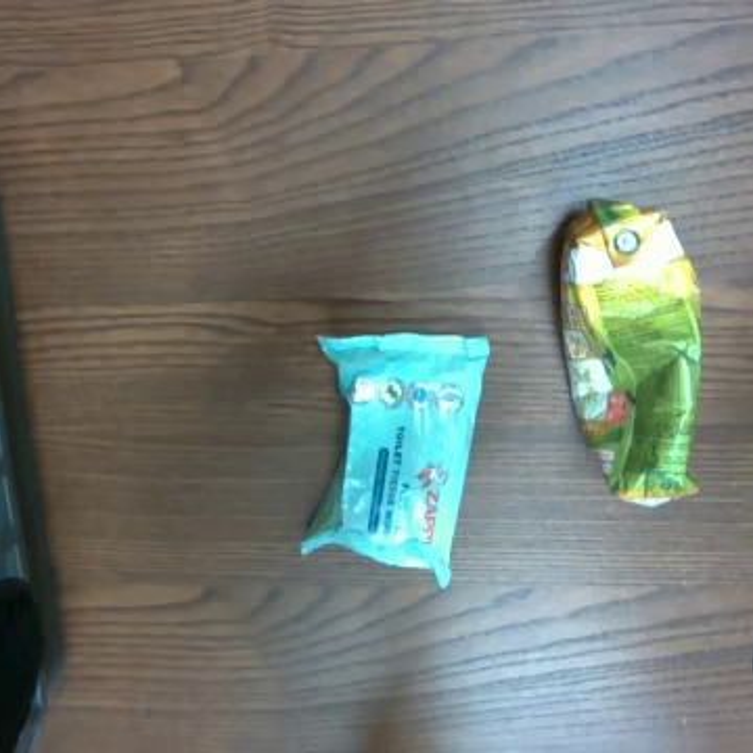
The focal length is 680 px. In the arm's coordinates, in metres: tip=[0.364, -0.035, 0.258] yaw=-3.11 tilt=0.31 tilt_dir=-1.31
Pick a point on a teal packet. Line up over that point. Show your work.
Teal packet: at (411, 375)
Spot straight below the gripper: (420, 369)
Error right in the picture ≈ -0.005 m
Error up in the picture ≈ -0.003 m
Picture right, in the arm's axes = (cos(yaw), sin(yaw)) = (cos(-3.11), sin(-3.11)) = (-1.000, -0.032)
Picture up, in the arm's axes = (-sin(yaw), cos(yaw)) = (0.032, -1.000)
Move = error right × picture right + error up × picture up = -0.005 × (-1.000, -0.032) + (-0.003) × (0.032, -1.000) = (0.005, 0.003) m
New position = tip + move = (0.364, -0.035) + (0.005, 0.003) = (0.369, -0.032) m
Length of the move = √(0.005² + 0.003²) = 0.006 m
Already lined up (within 0.02 m)? 0.006 < 0.02, so yes
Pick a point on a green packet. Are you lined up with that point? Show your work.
Green packet: at (628, 275)
Spot straight below the gripper: (420, 369)
Error right in the picture ≈ 0.089 m
Error up in the picture ≈ 0.047 m
Picture right, in the arm's axes = (cos(yaw), sin(yaw)) = (cos(-3.11), sin(-3.11)) = (-1.000, -0.032)
Picture up, in the arm's axes = (-sin(yaw), cos(yaw)) = (0.032, -1.000)
Move = error right × picture right + error up × picture up = 0.089 × (-1.000, -0.032) + 0.047 × (0.032, -1.000) = (-0.087, -0.050) m
New position = tip + move = (0.364, -0.035) + (-0.087, -0.050) = (0.277, -0.085) m
Length of the move = √((-0.087)² + (-0.050)²) = 0.100 m
Lined up (within 0.02 m)? 0.100 ≥ 0.02, so no
